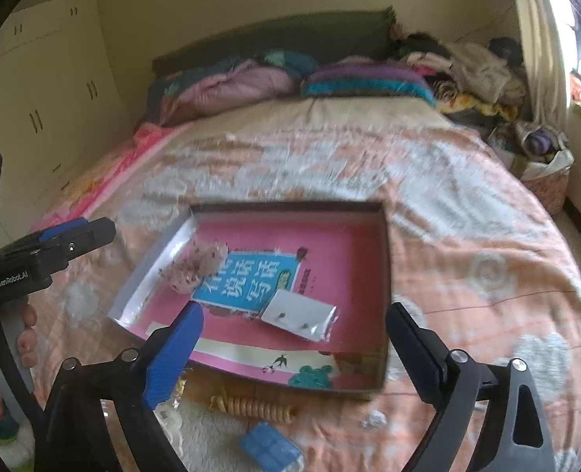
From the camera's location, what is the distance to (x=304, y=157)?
51.3cm

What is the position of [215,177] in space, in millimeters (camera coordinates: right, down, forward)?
(-166, -129, 510)

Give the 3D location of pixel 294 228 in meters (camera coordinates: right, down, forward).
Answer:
(0.006, -0.010, 0.333)

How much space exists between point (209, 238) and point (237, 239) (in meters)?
0.049

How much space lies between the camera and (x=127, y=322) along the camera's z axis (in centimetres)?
24.5

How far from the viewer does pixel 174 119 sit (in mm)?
1149

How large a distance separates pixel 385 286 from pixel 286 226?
0.165 metres

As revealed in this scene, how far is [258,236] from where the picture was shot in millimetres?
337

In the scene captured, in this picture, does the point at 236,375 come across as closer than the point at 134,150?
Yes

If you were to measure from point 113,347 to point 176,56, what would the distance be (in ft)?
7.975

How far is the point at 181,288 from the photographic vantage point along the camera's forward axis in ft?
0.812

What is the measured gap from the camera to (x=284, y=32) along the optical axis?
4.654 feet

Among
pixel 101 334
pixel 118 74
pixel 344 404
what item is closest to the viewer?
pixel 344 404

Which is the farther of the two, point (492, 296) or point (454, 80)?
point (454, 80)

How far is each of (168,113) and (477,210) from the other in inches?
55.72

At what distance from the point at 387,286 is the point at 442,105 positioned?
4.681ft

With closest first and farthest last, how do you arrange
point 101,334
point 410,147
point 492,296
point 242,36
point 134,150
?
point 492,296 < point 101,334 < point 410,147 < point 134,150 < point 242,36

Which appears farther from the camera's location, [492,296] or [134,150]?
[134,150]

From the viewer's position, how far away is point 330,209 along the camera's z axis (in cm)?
31.7

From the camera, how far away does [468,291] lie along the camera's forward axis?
0.209 metres

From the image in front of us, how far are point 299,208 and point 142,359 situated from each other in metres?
0.283

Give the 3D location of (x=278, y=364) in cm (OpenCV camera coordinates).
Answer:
(-1.1, 11.6, 19.7)

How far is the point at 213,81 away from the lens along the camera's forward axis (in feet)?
3.471
